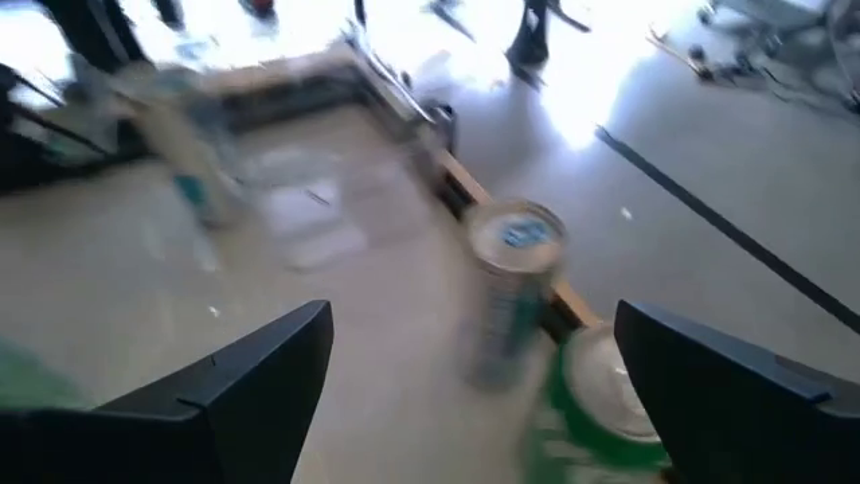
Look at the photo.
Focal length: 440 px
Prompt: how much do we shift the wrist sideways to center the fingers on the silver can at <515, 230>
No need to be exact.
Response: 29 mm to the right

